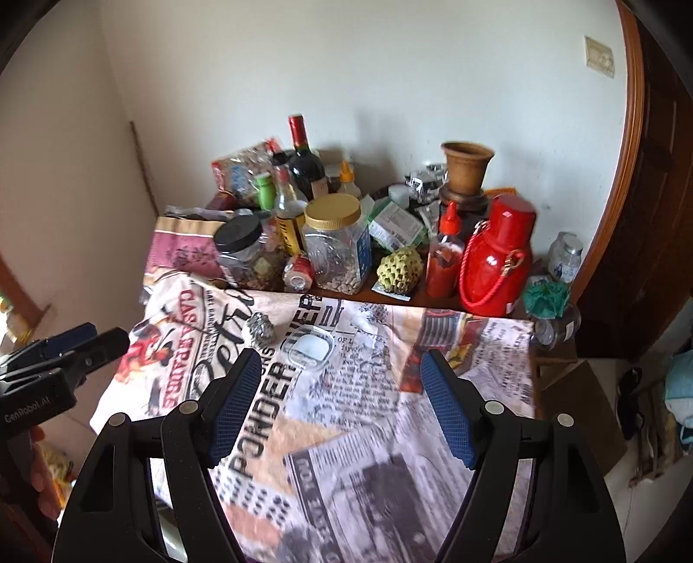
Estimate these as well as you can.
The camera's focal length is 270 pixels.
less depth (the brown clay pot near (467, 166) vs the green bumpy custard apple near (399, 266))	The brown clay pot
point-to-point distance the green bumpy custard apple near (399, 266)–the foil ball near (258, 330)	9.7 in
the spot at (202, 407) to the brown clay pot near (467, 166) dist	16.2 in
